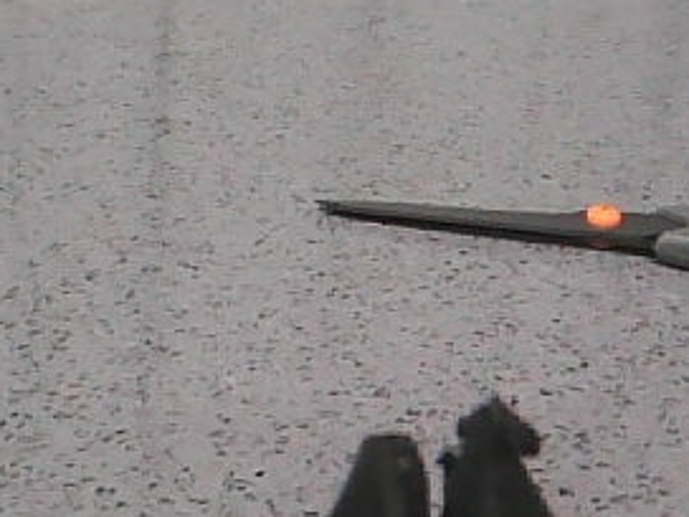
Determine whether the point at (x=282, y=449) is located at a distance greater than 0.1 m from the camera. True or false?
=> True.
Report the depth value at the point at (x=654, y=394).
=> 0.283 m.
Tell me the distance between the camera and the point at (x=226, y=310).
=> 0.306 m.
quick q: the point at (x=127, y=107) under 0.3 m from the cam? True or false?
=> False.
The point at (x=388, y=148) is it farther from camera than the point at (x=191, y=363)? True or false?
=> True.
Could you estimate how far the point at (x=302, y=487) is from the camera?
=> 0.250 m.
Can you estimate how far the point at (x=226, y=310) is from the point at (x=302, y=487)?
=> 0.068 m.
